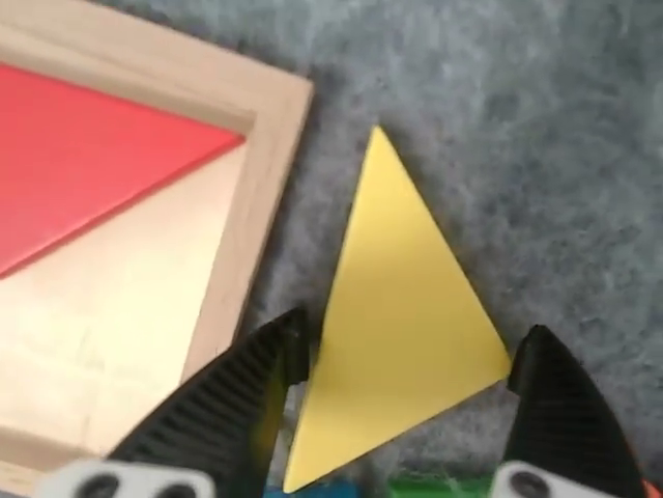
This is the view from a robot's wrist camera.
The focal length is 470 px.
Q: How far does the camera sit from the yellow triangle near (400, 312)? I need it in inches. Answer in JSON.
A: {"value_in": 4.6}
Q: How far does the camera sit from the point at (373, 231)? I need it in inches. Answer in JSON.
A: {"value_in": 4.4}
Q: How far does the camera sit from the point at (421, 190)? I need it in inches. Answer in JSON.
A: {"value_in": 4.5}
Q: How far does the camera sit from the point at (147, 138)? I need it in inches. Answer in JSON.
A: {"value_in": 4.1}
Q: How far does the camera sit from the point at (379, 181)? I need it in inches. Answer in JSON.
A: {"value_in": 4.3}
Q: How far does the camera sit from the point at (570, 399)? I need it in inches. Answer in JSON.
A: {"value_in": 3.6}
